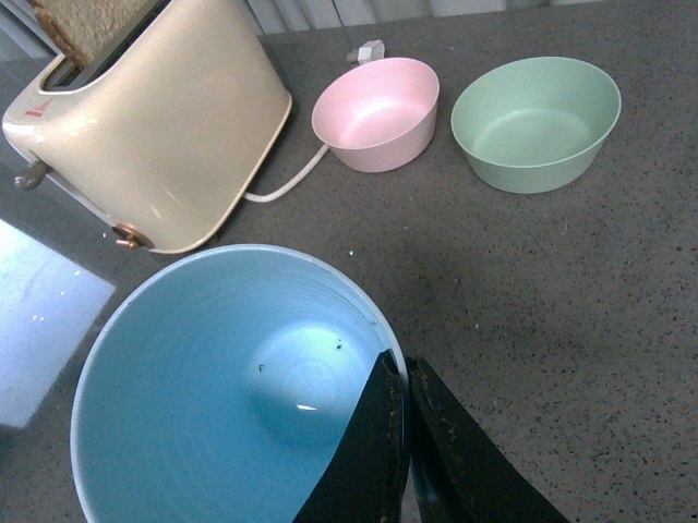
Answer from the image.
The depth of the point at [614, 239] is 29.5 cm.
The point at [55, 325] sits 44.4 cm from the camera.
Between the point at [229, 498] and the point at [128, 75], the nearer to the camera turns out to be the point at [229, 498].
The point at [490, 376] and the point at [243, 507] differ in depth, and the closer of them is the point at [243, 507].
The 3D distance between the point at [490, 376] and the point at [229, 498] comes to 19.5 cm.
The point at [243, 507] and the point at [614, 239] are 28.5 cm apart.
Measured in 3D, the distance from the point at [128, 75] to the point at [55, 325] is 28.1 cm.
The image puts the point at [348, 255] at a depth of 36.0 cm.
